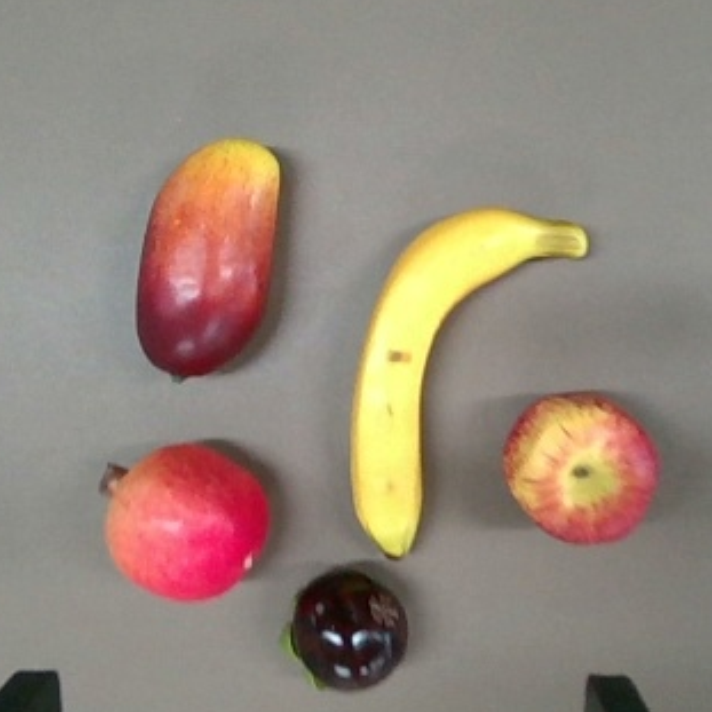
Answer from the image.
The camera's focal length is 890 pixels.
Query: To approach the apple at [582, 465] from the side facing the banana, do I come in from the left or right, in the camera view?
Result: left
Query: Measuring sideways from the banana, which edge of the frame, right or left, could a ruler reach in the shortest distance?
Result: right
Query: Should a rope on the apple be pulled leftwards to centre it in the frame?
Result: yes
